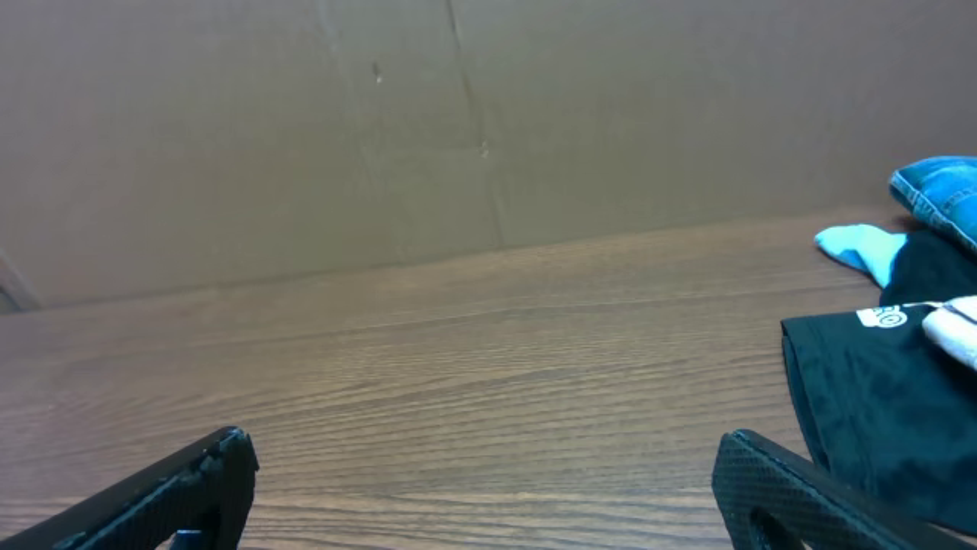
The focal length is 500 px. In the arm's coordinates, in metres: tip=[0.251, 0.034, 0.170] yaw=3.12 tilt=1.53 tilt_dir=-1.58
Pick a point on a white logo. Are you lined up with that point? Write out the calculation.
White logo: pixel (883, 318)
Where the gripper would land if it went straight down: below the picture
Error right in the picture ≈ 0.249 m
Error up in the picture ≈ 0.226 m
Picture right, in the arm's axes = (cos(yaw), sin(yaw)) = (cos(3.12), sin(3.12)) = (-1.000, 0.022)
Picture up, in the arm's axes = (-sin(yaw), cos(yaw)) = (-0.022, -1.000)
Move = error right · picture right + error up · picture up = 0.249 · (-1.000, 0.022) + 0.226 · (-0.022, -1.000) = (-0.254, -0.221) m
Target = tip + move = (0.251, 0.034) + (-0.254, -0.221) = (-0.003, -0.187) m
Distance to move = √((-0.254)² + (-0.221)²) = 0.337 m
Lined up (within 0.02 m)? 0.337 ≥ 0.02, so no
